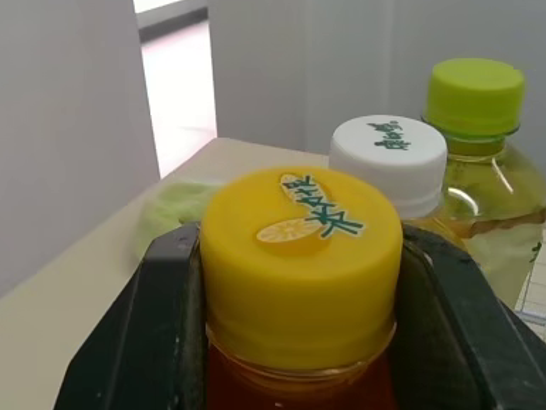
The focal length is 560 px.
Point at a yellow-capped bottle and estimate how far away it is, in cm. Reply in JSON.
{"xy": [498, 196], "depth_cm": 18.3}
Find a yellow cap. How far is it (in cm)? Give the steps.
Pixel: (299, 240)
Edge pixels: (203, 268), (397, 268)
Apparent size = 397 − 203 = 194 px
True size ≈ 2.7 cm
Distance = focal length × true size ÷ apparent size = 560 × 2.7 ÷ 194 = 7.8 cm
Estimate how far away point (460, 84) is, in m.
0.17
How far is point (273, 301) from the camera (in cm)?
7.4
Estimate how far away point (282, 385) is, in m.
0.08
